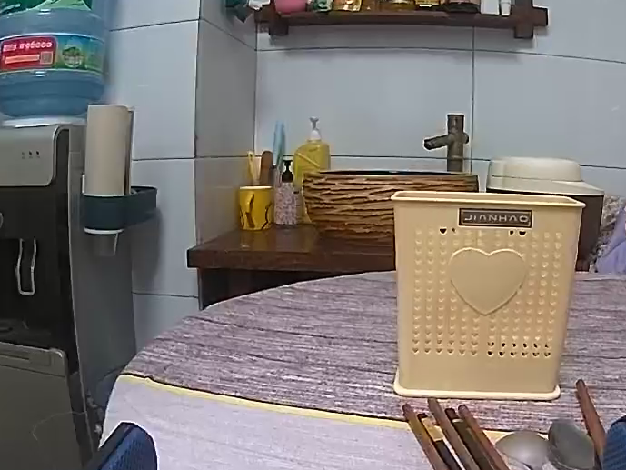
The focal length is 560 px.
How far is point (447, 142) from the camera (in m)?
1.333
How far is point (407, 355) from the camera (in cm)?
42.4
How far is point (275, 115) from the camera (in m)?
1.465
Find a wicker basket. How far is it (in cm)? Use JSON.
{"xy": [344, 202], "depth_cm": 108.6}
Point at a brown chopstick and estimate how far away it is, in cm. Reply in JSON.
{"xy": [421, 432], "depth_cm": 35.9}
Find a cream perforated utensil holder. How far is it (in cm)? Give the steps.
Location: (486, 264)
Endpoints: (398, 293), (570, 297)
Size in pixels = √((570 − 398)² + (297 − 293)²) = 172 px
Actual size ≈ 12.9 cm
Depth = focal length × actual size ÷ size in pixels = 560 × 12.9 ÷ 172 = 42.0 cm
